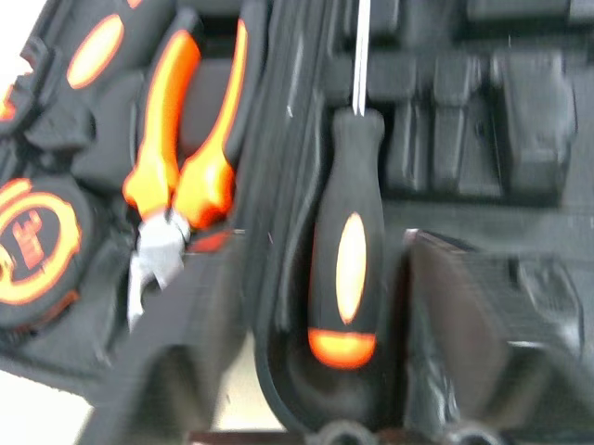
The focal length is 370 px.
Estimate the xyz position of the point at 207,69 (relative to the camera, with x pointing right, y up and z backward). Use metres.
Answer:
(-0.036, 0.062, -0.148)

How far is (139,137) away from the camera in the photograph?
13.8 centimetres

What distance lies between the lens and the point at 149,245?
0.123 m

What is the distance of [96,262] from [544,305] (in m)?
0.137

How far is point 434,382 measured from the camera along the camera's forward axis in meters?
0.094

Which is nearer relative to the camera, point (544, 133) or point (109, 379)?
point (109, 379)

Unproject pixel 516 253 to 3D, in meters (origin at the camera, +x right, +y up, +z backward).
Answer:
(0.065, -0.009, -0.108)

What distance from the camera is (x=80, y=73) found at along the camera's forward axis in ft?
0.503

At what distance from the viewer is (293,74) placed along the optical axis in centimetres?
12.8

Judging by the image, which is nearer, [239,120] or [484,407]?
[484,407]

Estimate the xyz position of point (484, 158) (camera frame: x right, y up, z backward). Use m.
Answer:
(0.059, 0.020, -0.115)

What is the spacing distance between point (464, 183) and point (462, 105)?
2.5 cm

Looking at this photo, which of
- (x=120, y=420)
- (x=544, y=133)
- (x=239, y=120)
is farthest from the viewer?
(x=239, y=120)

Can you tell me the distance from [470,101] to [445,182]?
28 mm

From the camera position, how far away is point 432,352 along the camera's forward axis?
0.096 meters

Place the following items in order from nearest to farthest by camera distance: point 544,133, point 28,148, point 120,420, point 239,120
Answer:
1. point 120,420
2. point 544,133
3. point 239,120
4. point 28,148

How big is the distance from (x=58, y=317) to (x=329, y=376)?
94 mm

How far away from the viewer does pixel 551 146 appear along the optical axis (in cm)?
10.5

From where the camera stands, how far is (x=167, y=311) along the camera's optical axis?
0.070m

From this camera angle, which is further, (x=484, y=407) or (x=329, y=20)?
(x=329, y=20)

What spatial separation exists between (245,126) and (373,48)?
0.183 ft

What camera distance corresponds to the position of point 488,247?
110mm

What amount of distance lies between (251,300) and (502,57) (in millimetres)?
111
